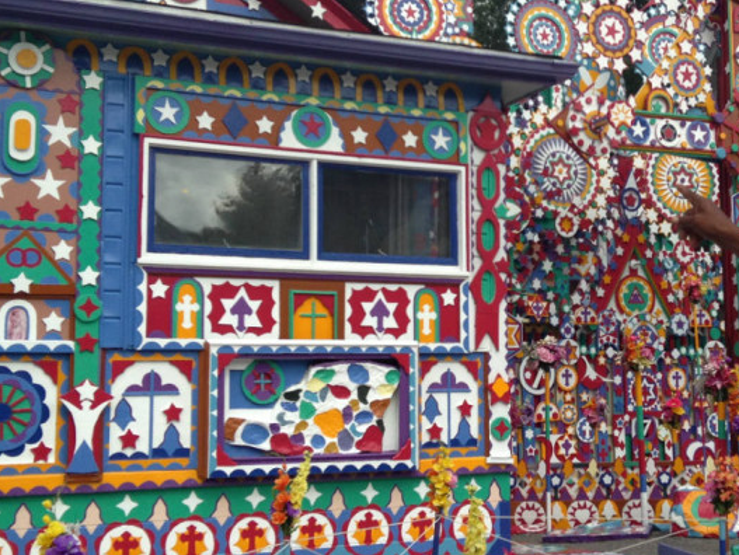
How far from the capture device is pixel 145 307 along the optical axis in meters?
7.63

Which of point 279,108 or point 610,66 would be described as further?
point 610,66

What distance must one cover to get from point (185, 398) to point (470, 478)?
2.15 meters

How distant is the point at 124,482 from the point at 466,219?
305cm

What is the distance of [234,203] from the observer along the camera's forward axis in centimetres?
796

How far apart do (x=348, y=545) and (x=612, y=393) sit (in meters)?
4.04

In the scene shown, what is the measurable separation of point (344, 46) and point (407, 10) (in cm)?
64

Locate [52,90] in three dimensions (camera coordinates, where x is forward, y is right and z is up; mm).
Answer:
(7607, -2042, 1219)

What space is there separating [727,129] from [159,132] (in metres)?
5.58

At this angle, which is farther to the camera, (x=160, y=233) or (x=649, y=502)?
(x=649, y=502)

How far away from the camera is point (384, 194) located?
8388 millimetres

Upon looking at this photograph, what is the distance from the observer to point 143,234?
7.67 meters

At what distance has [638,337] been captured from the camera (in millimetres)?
11197

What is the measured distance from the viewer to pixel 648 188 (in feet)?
37.9

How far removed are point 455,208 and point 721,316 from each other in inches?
179

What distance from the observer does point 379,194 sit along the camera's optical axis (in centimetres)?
836

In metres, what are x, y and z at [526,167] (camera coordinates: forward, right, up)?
(10.88, 1.52, 1.07)

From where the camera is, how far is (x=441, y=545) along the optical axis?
815cm

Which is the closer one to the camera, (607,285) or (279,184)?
(279,184)

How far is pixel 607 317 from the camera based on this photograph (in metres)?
11.4

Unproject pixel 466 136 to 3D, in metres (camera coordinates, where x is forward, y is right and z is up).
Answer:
(8.59, 0.74, 1.07)
